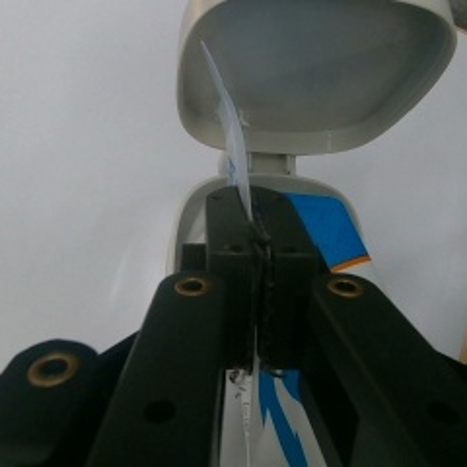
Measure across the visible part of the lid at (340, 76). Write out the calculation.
Real size: about 7.3 cm
Edges: (178, 76), (438, 76)
Size in pixels = 438 - 178 = 260 px
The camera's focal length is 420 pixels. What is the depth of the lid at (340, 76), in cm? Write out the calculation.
Distance = focal length * real size / size in pixels = 420 * 7.3 / 260 = 11.8 cm
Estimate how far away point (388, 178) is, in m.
0.29
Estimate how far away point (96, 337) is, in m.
0.24
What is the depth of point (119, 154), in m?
0.27
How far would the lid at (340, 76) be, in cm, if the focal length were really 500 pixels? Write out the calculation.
Distance = focal length * real size / size in pixels = 500 * 7.3 / 260 = 14.0 cm
